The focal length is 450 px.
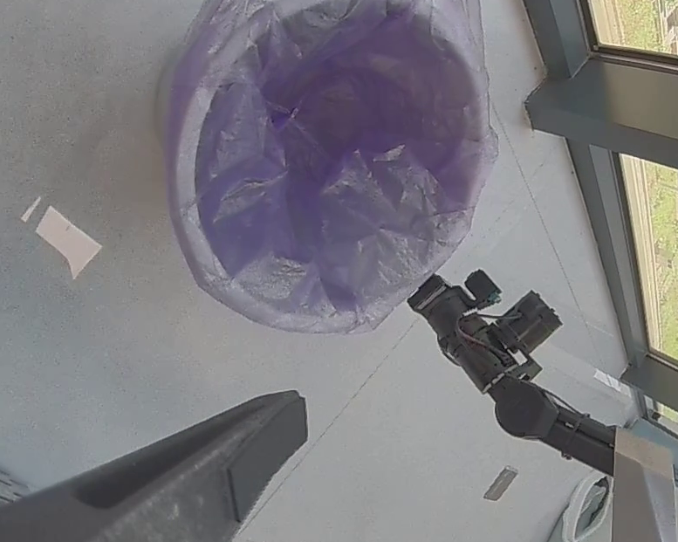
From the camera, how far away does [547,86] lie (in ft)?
2.080

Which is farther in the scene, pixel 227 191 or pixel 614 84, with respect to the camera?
pixel 614 84

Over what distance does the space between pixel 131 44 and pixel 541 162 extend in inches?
25.81

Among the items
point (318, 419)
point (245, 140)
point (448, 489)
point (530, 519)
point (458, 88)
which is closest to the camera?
point (245, 140)

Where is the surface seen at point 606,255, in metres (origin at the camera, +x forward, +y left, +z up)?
(1.001, -0.658, 0.022)

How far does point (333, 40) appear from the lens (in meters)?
0.234

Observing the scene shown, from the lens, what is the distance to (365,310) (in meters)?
0.324

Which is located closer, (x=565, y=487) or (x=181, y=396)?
(x=181, y=396)

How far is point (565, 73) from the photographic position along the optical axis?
0.606 metres

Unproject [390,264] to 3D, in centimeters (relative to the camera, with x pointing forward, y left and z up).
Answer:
(32.5, -3.6, 0.5)

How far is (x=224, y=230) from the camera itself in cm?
25.5

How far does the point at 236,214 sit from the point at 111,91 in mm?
234

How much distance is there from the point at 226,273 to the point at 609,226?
3.035 ft

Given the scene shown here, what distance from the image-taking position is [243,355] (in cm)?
59.8

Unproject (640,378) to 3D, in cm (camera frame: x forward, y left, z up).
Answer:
(154.9, -115.7, -48.4)

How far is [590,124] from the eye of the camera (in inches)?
21.88

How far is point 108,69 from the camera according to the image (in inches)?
14.94

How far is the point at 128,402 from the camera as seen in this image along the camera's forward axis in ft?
1.764

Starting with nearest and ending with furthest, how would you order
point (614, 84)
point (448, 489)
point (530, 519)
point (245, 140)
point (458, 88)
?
1. point (245, 140)
2. point (458, 88)
3. point (614, 84)
4. point (448, 489)
5. point (530, 519)

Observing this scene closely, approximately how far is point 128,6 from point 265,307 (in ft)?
0.967

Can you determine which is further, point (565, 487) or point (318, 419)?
point (565, 487)

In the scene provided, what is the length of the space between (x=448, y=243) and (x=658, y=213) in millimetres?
799

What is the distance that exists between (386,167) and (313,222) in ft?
0.224
